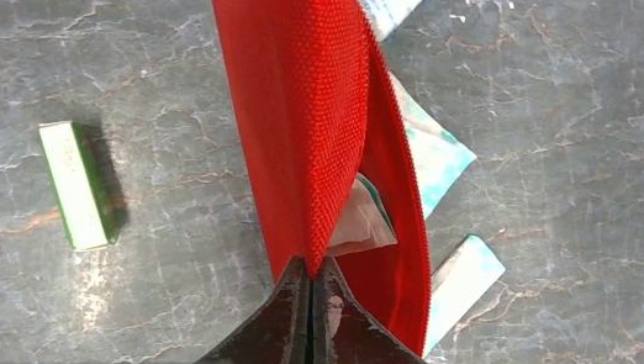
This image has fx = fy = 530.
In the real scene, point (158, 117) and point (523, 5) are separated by 21 centimetres, point to point.
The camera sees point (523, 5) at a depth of 31 centimetres.
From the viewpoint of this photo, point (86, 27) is 26 centimetres away.
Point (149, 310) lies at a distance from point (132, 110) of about 10 centimetres.
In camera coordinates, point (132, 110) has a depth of 27 centimetres.
